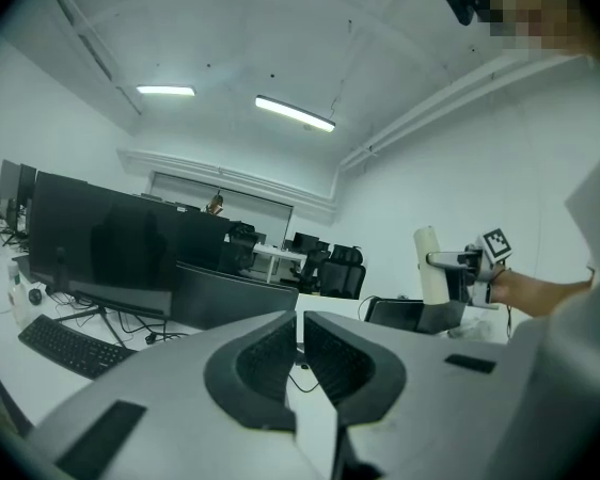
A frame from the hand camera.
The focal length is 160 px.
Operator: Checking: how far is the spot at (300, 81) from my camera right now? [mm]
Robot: Around 1786 millimeters.
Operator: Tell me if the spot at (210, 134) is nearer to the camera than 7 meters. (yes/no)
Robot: Yes.
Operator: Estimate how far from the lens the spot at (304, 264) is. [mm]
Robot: Around 2924 millimeters.
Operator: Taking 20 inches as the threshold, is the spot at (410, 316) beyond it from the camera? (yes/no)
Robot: Yes.
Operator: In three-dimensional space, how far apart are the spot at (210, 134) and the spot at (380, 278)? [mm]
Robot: Around 4289 millimeters.
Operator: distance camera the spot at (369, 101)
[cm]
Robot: Around 186.2 centimeters.
